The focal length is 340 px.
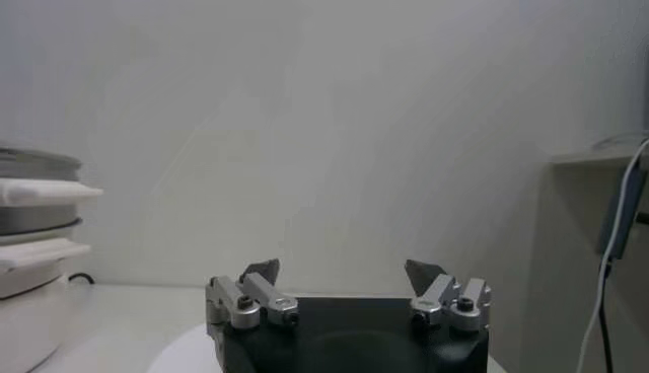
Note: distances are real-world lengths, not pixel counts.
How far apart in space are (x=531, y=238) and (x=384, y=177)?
1.007 feet

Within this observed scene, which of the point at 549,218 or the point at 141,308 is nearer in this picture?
the point at 141,308

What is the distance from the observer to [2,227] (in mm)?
286

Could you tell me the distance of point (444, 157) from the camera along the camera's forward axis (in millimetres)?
632

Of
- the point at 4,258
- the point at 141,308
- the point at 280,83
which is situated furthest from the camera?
the point at 280,83

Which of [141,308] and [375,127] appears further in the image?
[375,127]

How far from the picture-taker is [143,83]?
0.631 meters

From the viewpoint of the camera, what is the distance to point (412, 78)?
62.6cm

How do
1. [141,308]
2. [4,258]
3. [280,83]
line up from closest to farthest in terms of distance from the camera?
1. [4,258]
2. [141,308]
3. [280,83]

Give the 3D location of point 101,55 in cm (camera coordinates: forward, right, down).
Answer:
(63.0, -42.8, -25.5)

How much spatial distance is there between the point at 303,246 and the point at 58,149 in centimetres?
50.4

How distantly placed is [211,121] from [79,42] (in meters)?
0.293

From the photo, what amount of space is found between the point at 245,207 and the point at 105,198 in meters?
0.267

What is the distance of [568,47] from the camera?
2.063ft

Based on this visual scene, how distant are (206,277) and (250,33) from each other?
1.520 feet

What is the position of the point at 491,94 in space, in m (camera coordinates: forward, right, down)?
(0.629, 0.307, -0.180)

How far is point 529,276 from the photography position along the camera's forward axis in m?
0.642

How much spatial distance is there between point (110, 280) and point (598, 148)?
35.08 inches

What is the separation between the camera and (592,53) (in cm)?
63.0

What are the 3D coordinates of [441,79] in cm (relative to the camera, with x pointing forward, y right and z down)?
(62.7, 21.2, -20.7)

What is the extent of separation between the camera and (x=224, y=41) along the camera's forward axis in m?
0.625

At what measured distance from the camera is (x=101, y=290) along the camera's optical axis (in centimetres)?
58.4

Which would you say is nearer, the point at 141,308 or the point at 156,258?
the point at 141,308
